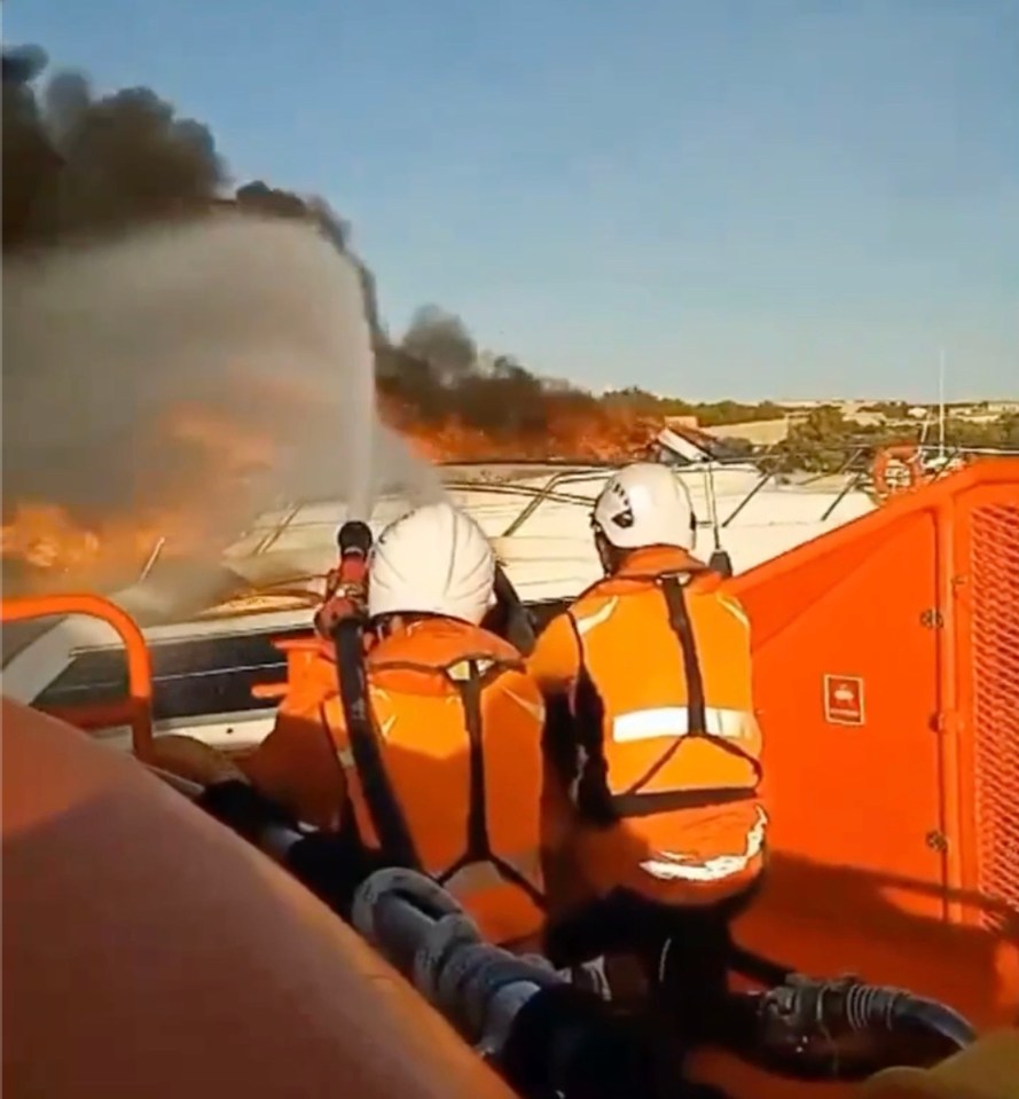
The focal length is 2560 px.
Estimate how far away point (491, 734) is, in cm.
496.0
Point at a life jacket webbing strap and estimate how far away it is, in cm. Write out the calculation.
Pixel: (477, 768)
Edges: (463, 660), (500, 876)
Span in the image = √((500 − 463)² + (876 − 660)²) = 219 px
Physical span ≈ 42.2 cm
Distance = focal length × physical span / span in the image = 2560 × 42.2 / 219 = 493.3 cm
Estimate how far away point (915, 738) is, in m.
5.845
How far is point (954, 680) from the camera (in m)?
5.724
